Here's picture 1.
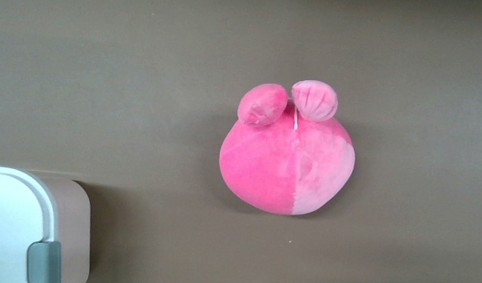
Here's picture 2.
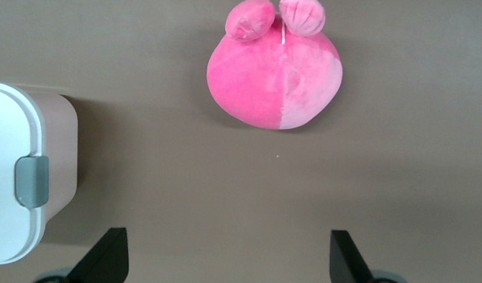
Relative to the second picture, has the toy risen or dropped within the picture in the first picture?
dropped
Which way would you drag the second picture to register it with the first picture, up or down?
down
